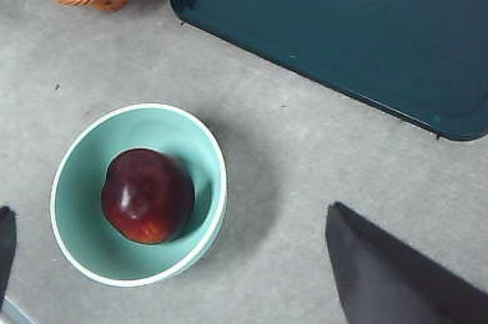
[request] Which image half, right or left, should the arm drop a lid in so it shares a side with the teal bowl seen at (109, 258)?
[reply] left
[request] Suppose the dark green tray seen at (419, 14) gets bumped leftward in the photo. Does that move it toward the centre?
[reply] yes
